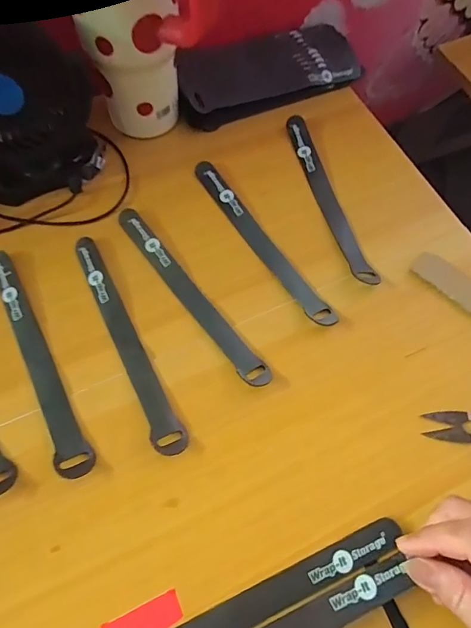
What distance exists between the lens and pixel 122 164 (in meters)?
0.401

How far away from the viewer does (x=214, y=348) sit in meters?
0.326

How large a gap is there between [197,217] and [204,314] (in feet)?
0.321

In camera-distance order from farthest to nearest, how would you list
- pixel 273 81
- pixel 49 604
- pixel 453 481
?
pixel 273 81
pixel 453 481
pixel 49 604

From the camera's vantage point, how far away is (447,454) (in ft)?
0.997

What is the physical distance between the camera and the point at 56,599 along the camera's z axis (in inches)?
10.47

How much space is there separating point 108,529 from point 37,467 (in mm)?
67

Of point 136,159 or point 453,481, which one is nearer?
point 453,481

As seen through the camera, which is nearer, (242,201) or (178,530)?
(178,530)

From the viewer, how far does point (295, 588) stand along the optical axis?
267mm

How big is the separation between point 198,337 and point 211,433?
0.244 feet

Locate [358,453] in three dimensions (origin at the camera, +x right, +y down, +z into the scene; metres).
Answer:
(0.089, 0.101, 0.300)

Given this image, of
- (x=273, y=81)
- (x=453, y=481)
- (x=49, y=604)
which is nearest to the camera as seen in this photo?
(x=49, y=604)

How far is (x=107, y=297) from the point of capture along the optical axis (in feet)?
1.128

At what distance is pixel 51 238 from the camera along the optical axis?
0.365 metres

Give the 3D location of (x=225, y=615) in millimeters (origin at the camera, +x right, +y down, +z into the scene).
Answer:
(-7, 190, 263)

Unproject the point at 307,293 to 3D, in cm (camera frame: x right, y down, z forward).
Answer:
(6.0, -1.7, 35.1)

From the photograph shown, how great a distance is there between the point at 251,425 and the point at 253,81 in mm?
348

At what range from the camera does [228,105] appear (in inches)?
16.61

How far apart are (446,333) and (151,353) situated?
0.240 meters

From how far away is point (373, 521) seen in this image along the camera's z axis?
283 millimetres

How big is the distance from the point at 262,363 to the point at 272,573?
14.1 cm

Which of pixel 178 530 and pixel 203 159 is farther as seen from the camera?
pixel 203 159
